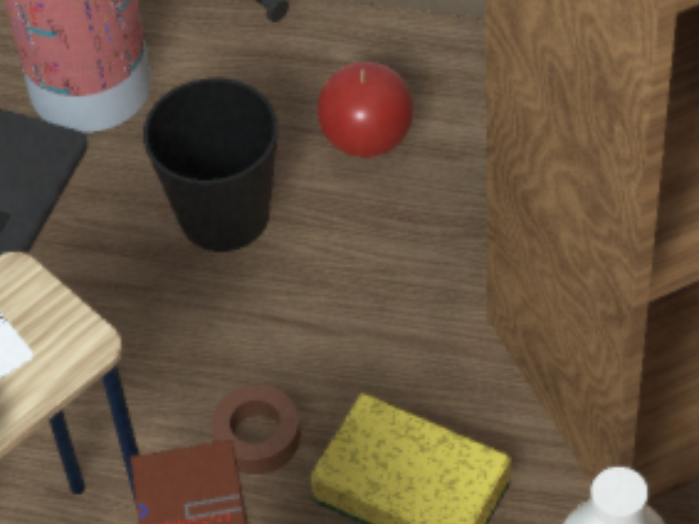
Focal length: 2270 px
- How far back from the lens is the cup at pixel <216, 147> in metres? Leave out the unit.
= 1.56
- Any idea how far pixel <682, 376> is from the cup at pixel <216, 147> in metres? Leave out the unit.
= 0.36
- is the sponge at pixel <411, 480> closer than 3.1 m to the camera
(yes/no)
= Yes.
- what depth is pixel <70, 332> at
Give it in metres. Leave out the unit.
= 1.22
